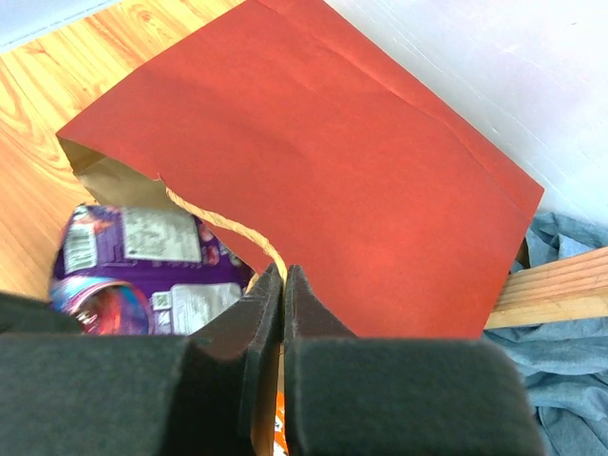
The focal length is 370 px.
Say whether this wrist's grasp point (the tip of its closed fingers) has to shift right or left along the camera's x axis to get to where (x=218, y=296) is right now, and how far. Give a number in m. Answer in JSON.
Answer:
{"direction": "left", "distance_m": 0.052}

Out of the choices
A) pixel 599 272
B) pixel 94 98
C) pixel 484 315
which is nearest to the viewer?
pixel 599 272

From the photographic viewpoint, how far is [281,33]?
32.9cm

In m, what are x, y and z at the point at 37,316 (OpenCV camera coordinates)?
(-0.154, 0.053, 0.213)

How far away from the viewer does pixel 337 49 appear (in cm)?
33.7

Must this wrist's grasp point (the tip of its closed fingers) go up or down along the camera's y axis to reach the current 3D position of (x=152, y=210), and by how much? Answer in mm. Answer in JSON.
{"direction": "up", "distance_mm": 30}

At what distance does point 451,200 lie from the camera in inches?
11.44

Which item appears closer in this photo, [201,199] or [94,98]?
[201,199]

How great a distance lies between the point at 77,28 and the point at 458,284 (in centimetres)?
48.4

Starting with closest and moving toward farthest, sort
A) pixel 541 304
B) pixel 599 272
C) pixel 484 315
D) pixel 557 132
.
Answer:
pixel 599 272 → pixel 541 304 → pixel 484 315 → pixel 557 132

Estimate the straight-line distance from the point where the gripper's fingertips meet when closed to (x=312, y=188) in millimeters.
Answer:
127

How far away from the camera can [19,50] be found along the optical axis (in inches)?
15.67

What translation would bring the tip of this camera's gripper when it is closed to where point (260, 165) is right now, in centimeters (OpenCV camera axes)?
(-2.3, -6.2, 11.6)

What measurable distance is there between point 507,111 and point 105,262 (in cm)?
37.1

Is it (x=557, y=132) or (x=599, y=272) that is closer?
(x=599, y=272)

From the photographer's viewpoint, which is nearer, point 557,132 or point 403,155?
point 403,155

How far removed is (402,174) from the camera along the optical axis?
0.956 feet

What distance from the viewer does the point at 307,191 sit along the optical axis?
26.4 cm

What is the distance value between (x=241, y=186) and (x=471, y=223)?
0.178 m

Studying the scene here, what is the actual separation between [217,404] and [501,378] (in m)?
0.032

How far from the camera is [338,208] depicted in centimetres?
26.3

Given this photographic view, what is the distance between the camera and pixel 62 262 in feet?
0.747

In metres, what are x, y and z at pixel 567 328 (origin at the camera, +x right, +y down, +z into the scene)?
(0.198, 0.076, 0.271)

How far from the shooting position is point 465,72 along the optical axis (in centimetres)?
36.1

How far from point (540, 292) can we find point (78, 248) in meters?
0.297

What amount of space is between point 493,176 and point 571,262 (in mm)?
102

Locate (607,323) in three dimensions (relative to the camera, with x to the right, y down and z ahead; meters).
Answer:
(0.219, 0.070, 0.261)
